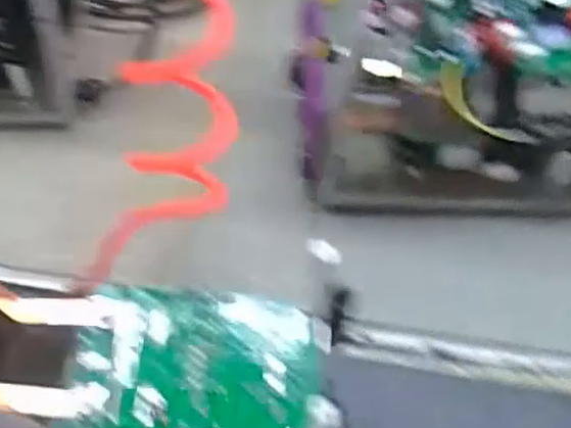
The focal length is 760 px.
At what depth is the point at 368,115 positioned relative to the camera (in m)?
0.723

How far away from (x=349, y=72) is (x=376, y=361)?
250 mm

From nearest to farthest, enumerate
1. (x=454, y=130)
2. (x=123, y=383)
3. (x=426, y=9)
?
(x=123, y=383) → (x=426, y=9) → (x=454, y=130)

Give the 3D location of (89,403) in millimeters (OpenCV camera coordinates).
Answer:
(-131, 126, 503)

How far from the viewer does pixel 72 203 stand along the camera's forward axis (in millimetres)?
750

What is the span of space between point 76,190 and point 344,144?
271 mm

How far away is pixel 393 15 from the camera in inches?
25.18

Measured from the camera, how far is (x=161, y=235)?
852 mm

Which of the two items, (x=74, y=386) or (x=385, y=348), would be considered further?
(x=385, y=348)

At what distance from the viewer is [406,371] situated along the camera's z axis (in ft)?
2.168

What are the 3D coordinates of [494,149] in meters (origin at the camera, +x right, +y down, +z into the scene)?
(0.198, -0.061, 0.719)

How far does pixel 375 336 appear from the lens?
0.682m

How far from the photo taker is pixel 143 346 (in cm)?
51.6

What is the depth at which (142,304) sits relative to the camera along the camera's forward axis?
21.17 inches

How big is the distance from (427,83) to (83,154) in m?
0.350

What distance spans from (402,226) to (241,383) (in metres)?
0.305

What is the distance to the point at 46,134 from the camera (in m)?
0.780

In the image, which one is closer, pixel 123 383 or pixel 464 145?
pixel 123 383

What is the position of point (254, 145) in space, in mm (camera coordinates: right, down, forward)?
(-34, -76, 833)

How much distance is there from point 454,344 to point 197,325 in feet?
0.877

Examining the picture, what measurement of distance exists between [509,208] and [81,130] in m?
0.445

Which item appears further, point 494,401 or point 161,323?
point 494,401

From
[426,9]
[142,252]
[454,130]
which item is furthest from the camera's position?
[142,252]
